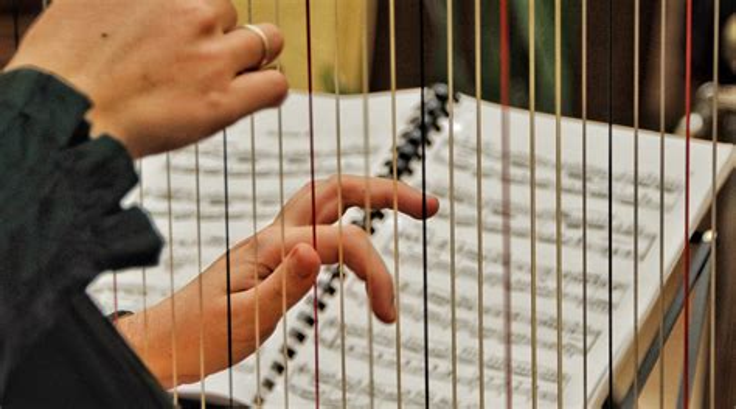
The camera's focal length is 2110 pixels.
Seen from the camera, the silver ring on finger lies at a depth of 971 mm.
